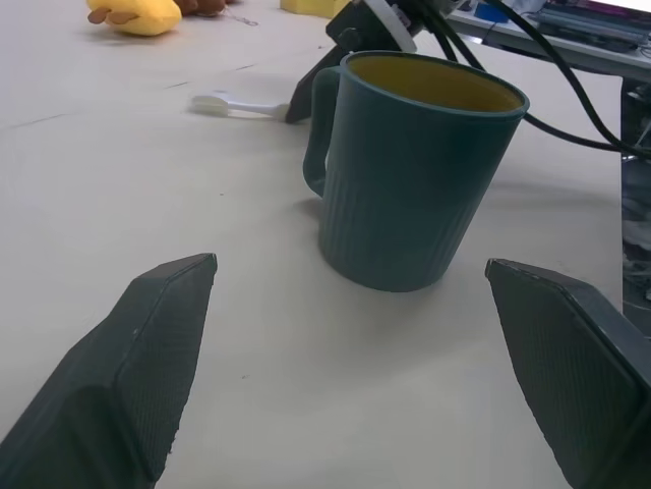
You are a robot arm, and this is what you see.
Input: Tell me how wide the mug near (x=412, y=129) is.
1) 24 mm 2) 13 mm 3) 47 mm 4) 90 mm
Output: 4
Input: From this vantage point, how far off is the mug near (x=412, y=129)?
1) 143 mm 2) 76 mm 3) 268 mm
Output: 1
